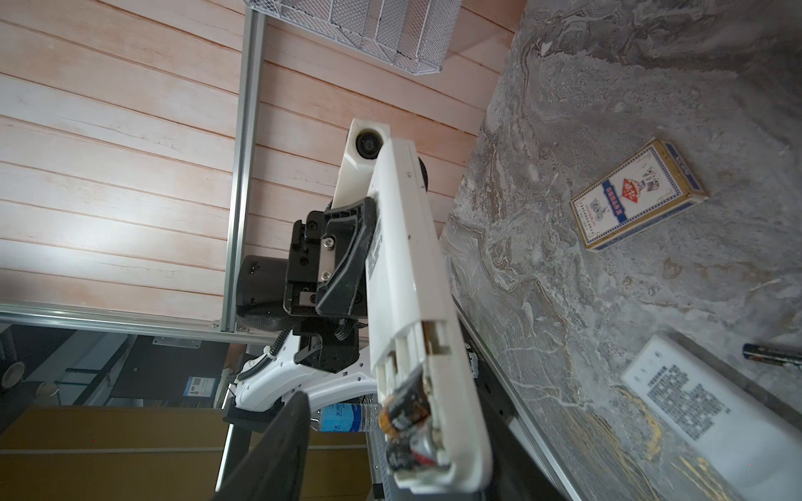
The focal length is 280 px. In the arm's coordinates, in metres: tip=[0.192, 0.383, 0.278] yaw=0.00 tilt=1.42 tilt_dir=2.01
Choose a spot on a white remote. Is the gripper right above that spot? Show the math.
White remote: at (706, 416)
Spot straight below the gripper: (381, 406)
Error right in the image ~ -0.031 m (as if seen from straight overhead; perspective puts the point's pixel right of the landing spot)
Error up in the image ~ 0.009 m (as if seen from straight overhead; perspective puts the point's pixel below the landing spot)
Image right, in the arm's axes = (cos(yaw), sin(yaw)) = (cos(0.00), sin(0.00)) = (1.000, 0.000)
Image up, in the arm's axes = (-sin(yaw), cos(yaw)) = (0.000, 1.000)
Move = error right * image right + error up * image up = -0.031 * (1.000, 0.000) + 0.009 * (0.000, 1.000) = (-0.031, 0.009) m
Target = tip + move = (0.192, 0.383) + (-0.031, 0.009) = (0.161, 0.392) m
Length of the move = sqrt((-0.031)**2 + 0.009**2) = 0.032 m
Lined up (within 0.02 m)? 0.032 >= 0.02, so no
